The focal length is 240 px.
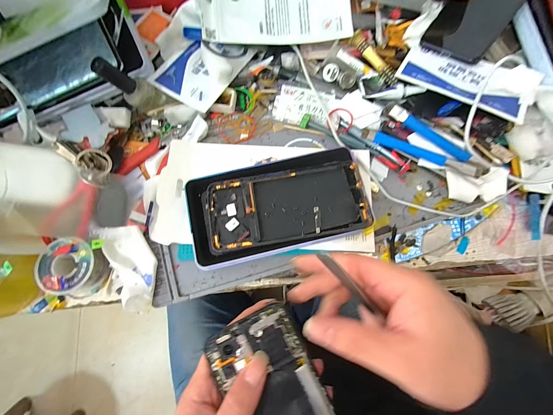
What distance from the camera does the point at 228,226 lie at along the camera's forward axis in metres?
0.25

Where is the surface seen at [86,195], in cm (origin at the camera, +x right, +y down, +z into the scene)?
(-20.3, -1.2, 25.6)

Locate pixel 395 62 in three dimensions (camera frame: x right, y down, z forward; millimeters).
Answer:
(147, -178, 296)

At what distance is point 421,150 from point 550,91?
0.14 m

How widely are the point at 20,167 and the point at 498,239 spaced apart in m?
0.54

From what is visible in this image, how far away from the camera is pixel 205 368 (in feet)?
0.61

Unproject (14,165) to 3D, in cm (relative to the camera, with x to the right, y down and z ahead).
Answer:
(-27.4, -4.4, 25.1)

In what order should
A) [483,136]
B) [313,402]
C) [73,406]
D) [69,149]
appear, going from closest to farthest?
[313,402]
[69,149]
[483,136]
[73,406]

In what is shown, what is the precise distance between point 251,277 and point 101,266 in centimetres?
16.0

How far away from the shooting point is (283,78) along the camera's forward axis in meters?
0.30

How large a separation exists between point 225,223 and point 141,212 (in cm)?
9.3

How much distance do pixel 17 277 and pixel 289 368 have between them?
0.873ft

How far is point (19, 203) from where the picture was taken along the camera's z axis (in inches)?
9.33

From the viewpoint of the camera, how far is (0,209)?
0.768ft

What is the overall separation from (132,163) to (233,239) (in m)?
0.15

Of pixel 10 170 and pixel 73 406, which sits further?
pixel 73 406

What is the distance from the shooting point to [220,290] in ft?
0.85

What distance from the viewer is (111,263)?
0.25m

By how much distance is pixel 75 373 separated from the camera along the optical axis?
2.916 ft

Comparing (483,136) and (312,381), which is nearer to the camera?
(312,381)

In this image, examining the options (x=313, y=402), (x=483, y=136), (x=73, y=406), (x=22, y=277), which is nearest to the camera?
(x=313, y=402)

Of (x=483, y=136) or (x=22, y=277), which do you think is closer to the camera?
(x=22, y=277)

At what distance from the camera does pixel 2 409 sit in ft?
2.78
